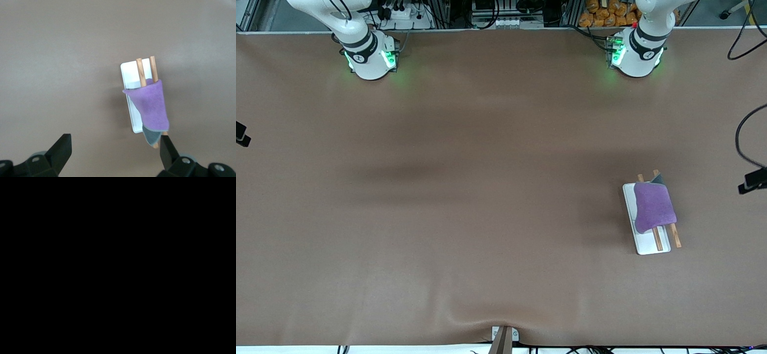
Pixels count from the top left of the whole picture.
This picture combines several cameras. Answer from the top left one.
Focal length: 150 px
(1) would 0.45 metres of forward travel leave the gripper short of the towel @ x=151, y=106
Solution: no
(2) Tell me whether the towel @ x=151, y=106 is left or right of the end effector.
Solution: right
